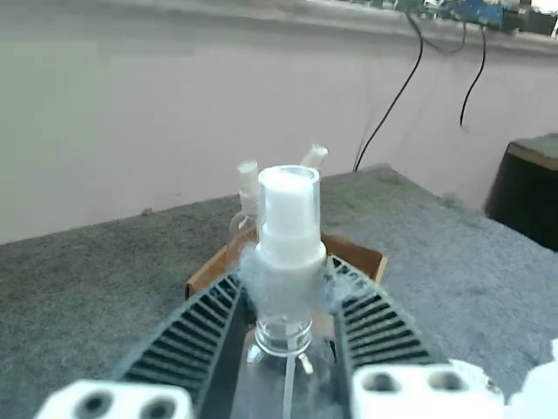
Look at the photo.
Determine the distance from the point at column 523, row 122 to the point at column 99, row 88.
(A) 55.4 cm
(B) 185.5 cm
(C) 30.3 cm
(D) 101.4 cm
(D)
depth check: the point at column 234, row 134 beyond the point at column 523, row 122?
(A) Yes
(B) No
(B)
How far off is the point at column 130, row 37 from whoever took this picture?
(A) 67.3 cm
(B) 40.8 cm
(B)
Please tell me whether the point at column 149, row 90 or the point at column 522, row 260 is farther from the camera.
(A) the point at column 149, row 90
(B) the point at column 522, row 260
(B)
